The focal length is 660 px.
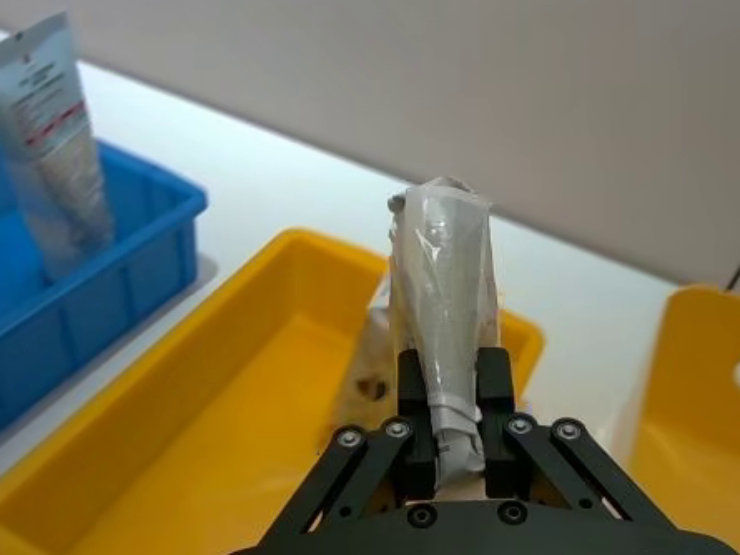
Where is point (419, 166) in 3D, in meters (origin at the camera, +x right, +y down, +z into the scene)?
(0.047, -0.104, 0.610)

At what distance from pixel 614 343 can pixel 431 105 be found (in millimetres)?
253

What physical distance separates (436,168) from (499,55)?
12.7 cm

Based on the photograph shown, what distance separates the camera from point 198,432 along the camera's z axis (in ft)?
1.265

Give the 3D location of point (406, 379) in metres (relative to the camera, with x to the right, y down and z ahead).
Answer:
(0.009, 0.025, 0.160)

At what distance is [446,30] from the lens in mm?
515

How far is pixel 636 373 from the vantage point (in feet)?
1.489

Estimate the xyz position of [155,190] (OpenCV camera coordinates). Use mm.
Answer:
(-145, -60, 457)

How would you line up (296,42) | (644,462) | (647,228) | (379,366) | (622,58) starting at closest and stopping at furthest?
(379,366)
(644,462)
(622,58)
(647,228)
(296,42)

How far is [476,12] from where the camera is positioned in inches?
19.49

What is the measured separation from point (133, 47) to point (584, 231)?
48.6 centimetres

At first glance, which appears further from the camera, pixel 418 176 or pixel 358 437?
pixel 418 176

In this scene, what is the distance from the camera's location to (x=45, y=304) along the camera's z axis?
0.359 m

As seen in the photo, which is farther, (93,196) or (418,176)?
(418,176)

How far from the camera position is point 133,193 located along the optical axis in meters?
0.470

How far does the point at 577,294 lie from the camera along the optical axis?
51.2 cm

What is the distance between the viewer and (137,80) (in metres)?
0.695

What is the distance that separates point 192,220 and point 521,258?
0.260m

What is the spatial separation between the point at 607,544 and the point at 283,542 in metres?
0.056

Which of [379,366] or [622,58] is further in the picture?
[622,58]

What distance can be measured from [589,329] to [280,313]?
229 mm

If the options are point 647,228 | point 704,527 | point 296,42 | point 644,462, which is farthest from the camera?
point 296,42

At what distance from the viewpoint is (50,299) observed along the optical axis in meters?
0.361
